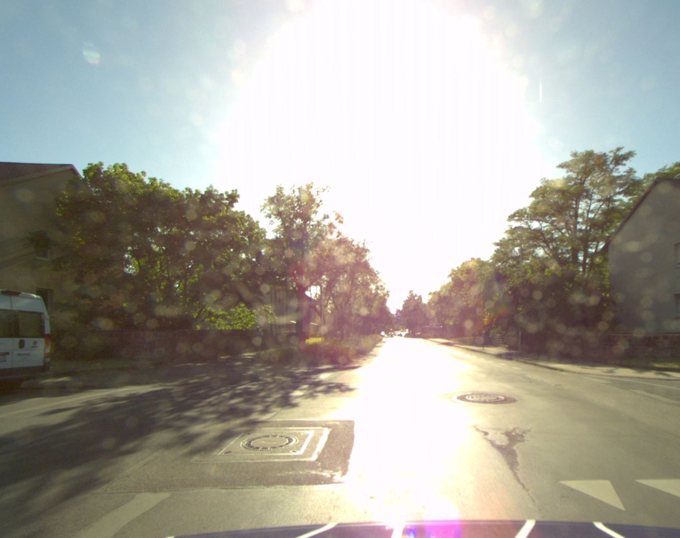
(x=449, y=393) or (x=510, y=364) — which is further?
(x=510, y=364)

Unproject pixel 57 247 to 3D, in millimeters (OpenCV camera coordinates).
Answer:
(-12615, -725, 20354)

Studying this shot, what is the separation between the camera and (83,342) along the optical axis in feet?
53.0

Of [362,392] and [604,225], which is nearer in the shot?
[362,392]

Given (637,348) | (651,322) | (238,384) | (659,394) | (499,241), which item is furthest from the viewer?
(499,241)

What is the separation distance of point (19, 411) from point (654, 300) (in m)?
27.5

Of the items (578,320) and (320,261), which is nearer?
(320,261)

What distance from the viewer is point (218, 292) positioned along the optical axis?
2003cm

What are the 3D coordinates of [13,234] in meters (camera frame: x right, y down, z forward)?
(-14.42, -1.30, 20.52)

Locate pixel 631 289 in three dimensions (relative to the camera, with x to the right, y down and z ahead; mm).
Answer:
(18734, 1171, 22170)

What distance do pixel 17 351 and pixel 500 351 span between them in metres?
25.7

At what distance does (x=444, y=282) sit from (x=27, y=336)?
50571mm

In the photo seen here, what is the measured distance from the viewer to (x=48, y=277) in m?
22.1

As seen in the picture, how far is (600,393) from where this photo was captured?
856 centimetres

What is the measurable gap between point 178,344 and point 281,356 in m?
4.28

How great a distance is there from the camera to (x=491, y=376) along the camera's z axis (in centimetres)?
1224

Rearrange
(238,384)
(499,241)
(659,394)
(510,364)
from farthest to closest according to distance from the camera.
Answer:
(499,241), (510,364), (238,384), (659,394)

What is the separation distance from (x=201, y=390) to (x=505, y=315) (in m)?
21.6

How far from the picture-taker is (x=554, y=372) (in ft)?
46.3

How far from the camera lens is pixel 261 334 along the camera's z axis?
24.9 meters

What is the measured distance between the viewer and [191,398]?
30.6 feet

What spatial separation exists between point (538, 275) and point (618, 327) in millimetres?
6944

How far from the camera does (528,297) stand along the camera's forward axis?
76.6 feet
